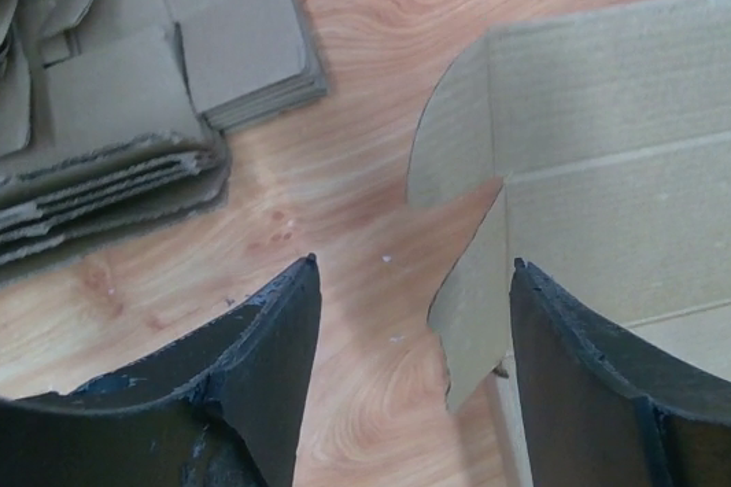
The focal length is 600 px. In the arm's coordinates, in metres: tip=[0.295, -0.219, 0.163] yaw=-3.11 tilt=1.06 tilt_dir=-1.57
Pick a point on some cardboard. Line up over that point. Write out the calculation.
Cardboard: pixel (727, 133)
Where the gripper would land: (399, 287)
Offset right in the picture ≈ 0.107 m
Offset up in the picture ≈ 0.049 m
Picture right, in the arm's axes = (cos(yaw), sin(yaw)) = (cos(-3.11), sin(-3.11)) = (-1.000, -0.032)
Picture up, in the arm's axes = (-sin(yaw), cos(yaw)) = (0.032, -1.000)
Move = offset right · picture right + offset up · picture up = 0.107 · (-1.000, -0.032) + 0.049 · (0.032, -1.000) = (-0.105, -0.052) m
Goal = tip + move = (0.295, -0.219) + (-0.105, -0.052) = (0.190, -0.271) m
Length of the move = √((-0.105)² + (-0.052)²) = 0.117 m
Lined up before moving (within 0.02 m)? 0.117 ≥ 0.02, so no
